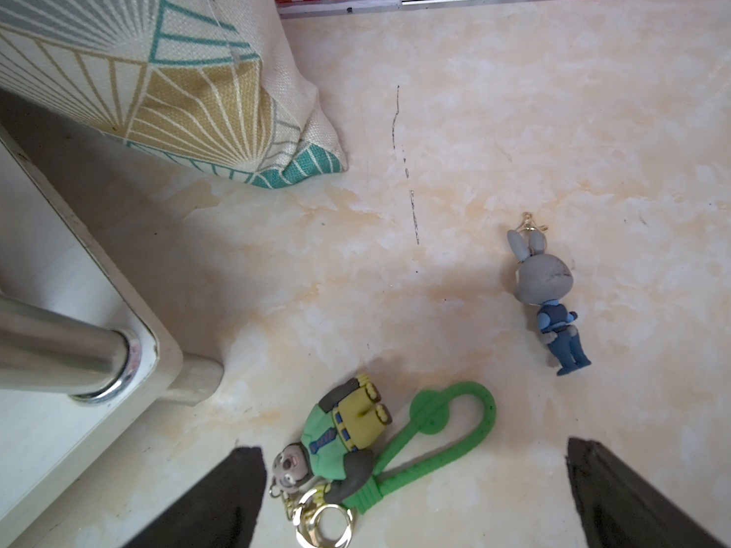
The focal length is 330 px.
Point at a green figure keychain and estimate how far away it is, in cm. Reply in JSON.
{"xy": [306, 506], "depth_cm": 17.2}
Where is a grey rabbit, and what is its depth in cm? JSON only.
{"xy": [544, 275], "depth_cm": 19.0}
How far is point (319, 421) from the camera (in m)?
0.177
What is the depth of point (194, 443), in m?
0.192
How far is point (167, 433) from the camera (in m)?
0.194
